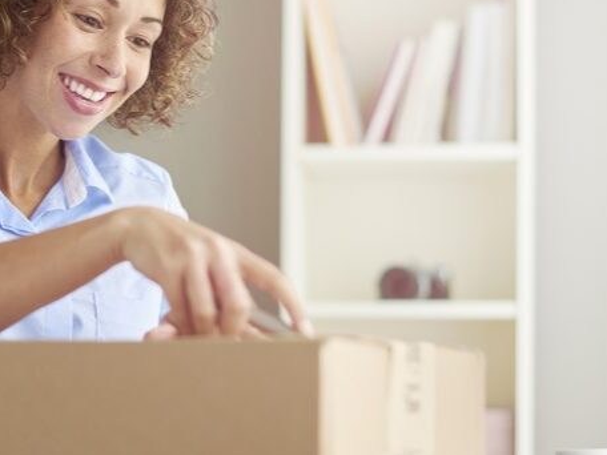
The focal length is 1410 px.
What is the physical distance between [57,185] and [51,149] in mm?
53

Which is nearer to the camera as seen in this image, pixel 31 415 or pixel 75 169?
pixel 31 415

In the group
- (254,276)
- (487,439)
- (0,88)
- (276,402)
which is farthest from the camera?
(487,439)

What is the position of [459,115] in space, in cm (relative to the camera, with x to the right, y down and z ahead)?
(31, -22, 277)

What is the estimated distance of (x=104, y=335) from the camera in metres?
1.55

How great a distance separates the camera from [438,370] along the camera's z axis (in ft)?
2.95

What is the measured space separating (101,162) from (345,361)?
0.99 meters

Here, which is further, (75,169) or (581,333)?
(581,333)

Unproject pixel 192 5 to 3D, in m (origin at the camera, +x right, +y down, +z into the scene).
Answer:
(-0.14, -0.29, 1.81)

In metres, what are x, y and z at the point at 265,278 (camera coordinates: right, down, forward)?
(-0.03, 0.04, 0.96)

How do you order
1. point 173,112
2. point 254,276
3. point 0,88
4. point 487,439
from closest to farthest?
point 254,276 → point 0,88 → point 173,112 → point 487,439

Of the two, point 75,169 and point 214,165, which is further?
point 214,165

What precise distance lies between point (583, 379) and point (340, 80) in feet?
2.70

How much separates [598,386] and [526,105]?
0.65 meters

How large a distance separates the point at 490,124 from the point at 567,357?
56cm

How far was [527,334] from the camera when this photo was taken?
107 inches

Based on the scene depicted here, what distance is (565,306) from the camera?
9.91ft

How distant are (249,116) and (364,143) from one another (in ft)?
1.20

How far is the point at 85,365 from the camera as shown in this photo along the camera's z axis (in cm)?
84

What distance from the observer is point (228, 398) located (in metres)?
0.80

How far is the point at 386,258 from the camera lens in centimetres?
299

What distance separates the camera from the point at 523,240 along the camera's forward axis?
2.71 metres

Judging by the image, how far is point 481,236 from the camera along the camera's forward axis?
2978 mm
